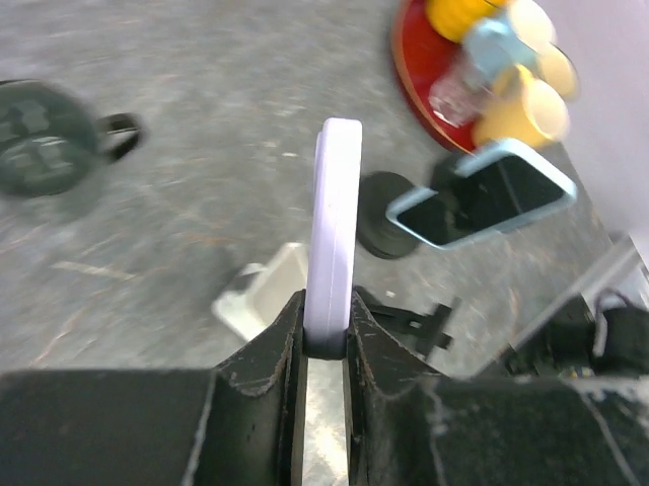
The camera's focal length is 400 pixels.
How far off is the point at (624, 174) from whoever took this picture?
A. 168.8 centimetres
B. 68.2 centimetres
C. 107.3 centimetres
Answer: B.
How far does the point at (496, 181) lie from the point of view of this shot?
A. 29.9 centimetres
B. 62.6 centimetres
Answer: A.
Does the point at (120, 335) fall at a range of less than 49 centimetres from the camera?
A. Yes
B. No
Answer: A.
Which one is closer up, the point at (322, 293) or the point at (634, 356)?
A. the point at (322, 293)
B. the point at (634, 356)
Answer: A.
